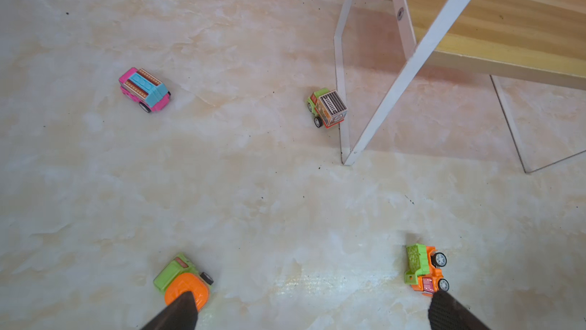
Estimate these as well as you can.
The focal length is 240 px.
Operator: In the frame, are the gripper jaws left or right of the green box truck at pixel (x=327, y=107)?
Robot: left
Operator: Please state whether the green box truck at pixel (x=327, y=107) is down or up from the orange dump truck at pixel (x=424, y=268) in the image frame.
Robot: up
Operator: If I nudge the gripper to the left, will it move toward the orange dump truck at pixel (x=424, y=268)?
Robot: nope
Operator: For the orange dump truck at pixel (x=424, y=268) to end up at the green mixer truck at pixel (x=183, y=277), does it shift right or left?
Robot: left
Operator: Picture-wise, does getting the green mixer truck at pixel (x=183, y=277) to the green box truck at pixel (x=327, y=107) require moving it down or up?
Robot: up
